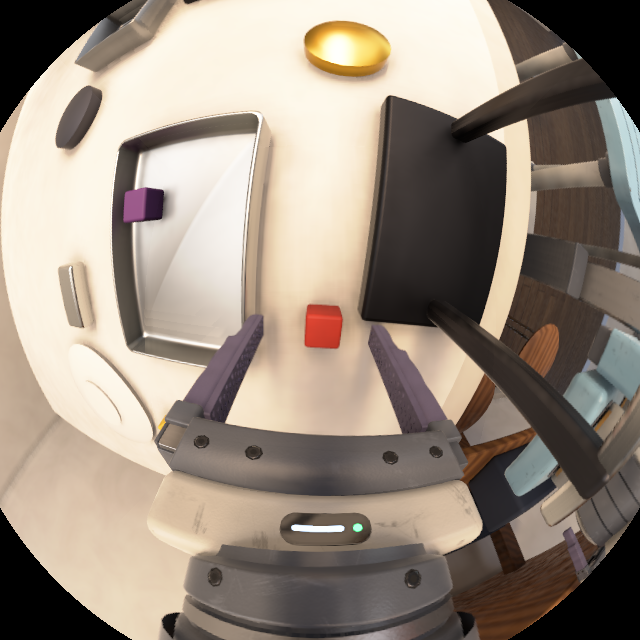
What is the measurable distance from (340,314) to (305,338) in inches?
1.36

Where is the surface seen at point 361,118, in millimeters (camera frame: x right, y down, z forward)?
(36, -174, 135)

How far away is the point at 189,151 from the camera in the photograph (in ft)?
0.450

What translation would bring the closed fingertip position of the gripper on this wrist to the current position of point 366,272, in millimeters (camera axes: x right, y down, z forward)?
(39, -46, 6)

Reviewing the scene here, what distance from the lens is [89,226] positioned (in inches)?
6.06

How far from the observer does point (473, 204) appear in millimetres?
141

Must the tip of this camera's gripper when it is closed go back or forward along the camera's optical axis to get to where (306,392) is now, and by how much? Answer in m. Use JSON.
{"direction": "forward", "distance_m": 0.074}

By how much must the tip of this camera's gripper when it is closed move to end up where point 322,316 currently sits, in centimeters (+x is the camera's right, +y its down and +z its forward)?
(0.4, -1.0, 0.7)

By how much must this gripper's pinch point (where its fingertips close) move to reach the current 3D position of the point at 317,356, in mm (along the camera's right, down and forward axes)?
(0, 29, 55)

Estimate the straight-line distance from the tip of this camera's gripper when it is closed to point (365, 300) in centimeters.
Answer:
4.6

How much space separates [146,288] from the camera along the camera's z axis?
186mm

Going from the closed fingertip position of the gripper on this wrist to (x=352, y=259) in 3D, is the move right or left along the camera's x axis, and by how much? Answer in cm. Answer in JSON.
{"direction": "right", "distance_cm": 3.0}

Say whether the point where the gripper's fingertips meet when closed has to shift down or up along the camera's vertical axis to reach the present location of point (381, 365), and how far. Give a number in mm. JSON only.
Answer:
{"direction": "down", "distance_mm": 21}

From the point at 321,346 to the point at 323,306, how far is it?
0.035 meters

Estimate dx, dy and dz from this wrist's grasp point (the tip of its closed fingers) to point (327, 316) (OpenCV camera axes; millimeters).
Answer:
(8, -10, 8)

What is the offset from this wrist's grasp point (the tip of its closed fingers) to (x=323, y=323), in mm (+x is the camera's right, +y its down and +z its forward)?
(5, -5, 8)

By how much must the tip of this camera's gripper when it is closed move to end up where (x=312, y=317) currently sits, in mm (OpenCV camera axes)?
(-4, -9, 7)

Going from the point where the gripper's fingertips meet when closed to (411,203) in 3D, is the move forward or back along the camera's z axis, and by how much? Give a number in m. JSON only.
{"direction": "back", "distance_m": 0.024}

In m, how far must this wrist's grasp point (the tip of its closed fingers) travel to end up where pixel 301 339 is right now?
0.051

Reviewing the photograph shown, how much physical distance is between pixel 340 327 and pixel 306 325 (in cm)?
2.7
